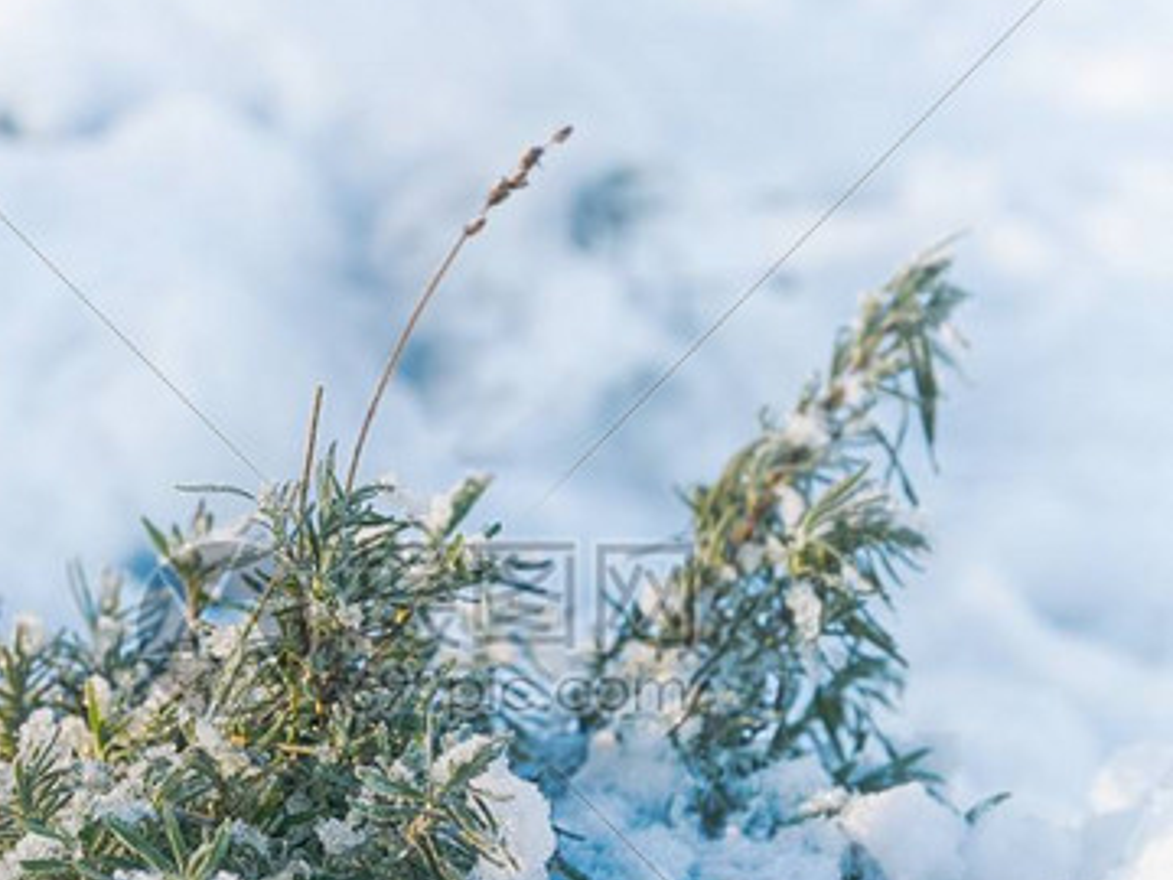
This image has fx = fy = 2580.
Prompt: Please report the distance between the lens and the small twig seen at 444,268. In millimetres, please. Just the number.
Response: 770

